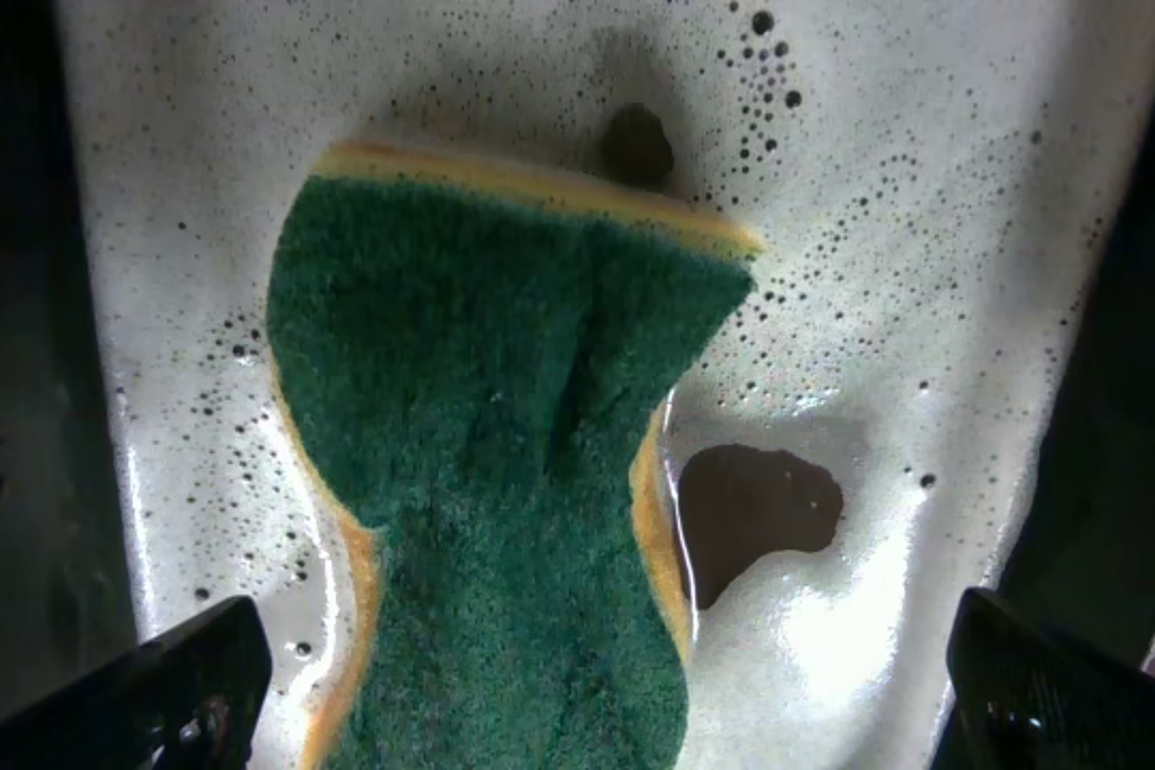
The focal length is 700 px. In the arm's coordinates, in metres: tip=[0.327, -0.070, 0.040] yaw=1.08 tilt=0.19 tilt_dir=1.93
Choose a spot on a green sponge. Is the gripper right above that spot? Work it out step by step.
Green sponge: pixel (497, 428)
Spot straight below the gripper: (596, 568)
Offset right in the image ≈ -0.015 m
Offset up in the image ≈ 0.025 m
Image right, in the arm's axes = (cos(yaw), sin(yaw)) = (cos(1.08), sin(1.08)) = (0.471, 0.882)
Image up, in the arm's axes = (-sin(yaw), cos(yaw)) = (-0.882, 0.471)
Move = offset right × image right + offset up × image up = -0.015 × (0.471, 0.882) + 0.025 × (-0.882, 0.471) = (-0.029, -0.001) m
Target = tip + move = (0.327, -0.070) + (-0.029, -0.001) = (0.298, -0.071) m
Distance to move = √((-0.029)² + (-0.001)²) = 0.029 m
Lined up (within 0.02 m)? 0.029 ≥ 0.02, so no
